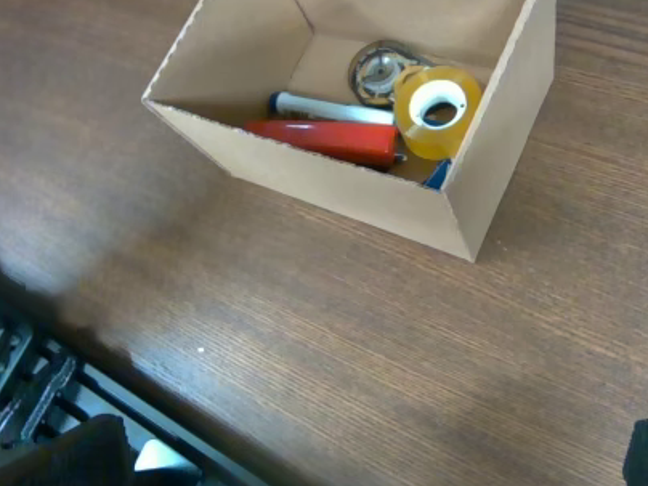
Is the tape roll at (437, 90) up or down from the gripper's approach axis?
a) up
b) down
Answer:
a)
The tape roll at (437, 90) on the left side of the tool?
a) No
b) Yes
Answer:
a)
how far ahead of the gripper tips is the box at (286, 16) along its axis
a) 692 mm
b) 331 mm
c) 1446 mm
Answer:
b)
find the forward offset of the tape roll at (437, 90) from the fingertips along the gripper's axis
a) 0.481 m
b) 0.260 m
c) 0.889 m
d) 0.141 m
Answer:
b)
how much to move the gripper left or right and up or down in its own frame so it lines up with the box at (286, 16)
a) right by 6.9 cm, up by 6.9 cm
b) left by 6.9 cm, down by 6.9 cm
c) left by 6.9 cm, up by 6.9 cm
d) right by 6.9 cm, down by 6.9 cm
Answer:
c)
